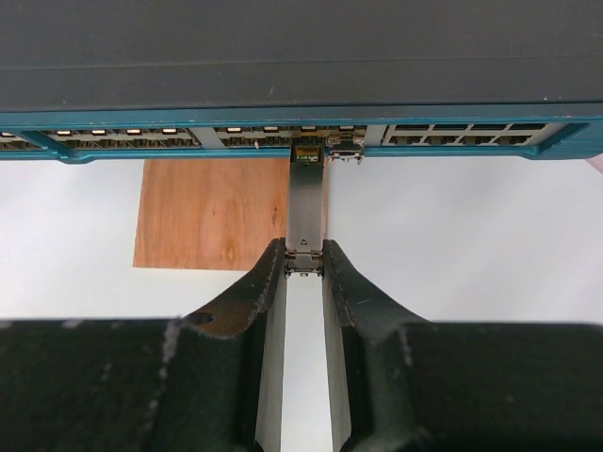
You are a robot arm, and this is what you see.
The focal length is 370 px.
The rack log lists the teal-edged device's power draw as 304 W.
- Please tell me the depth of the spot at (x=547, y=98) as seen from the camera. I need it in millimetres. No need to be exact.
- It's 111 millimeters away.
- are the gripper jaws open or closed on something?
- They're closed on the end of a metal module.
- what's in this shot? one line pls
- A wrist-camera view of a two-fingered gripper holding a metal module up to a row of ports on a teal-edged network device, with a white surface and a piece of wood below.
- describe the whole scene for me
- A dark device with a teal front edge and rows of ports runs across the top of the view. Two dark gripper fingers come up from the bottom and hold a slim silver module whose far end is at the ports. Behind them is a white surface with a flat reddish-brown piece of wood on it.
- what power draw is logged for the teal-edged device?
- It's logged at 304 W.
